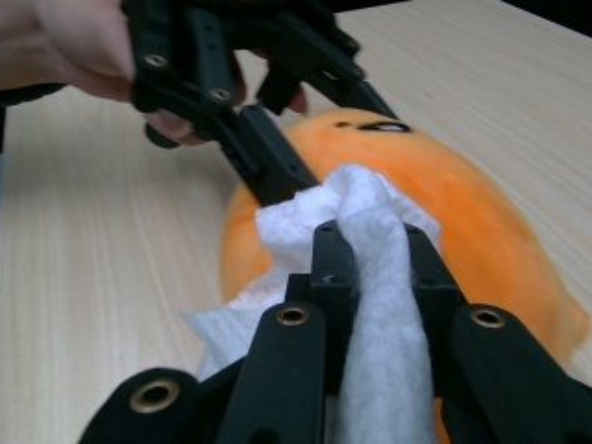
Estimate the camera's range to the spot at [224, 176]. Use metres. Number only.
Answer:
0.290
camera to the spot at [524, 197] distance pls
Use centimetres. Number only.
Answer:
26.1
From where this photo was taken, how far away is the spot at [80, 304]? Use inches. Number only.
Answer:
8.6
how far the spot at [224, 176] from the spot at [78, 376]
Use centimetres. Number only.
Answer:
15.1
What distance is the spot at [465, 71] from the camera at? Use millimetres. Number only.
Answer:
394
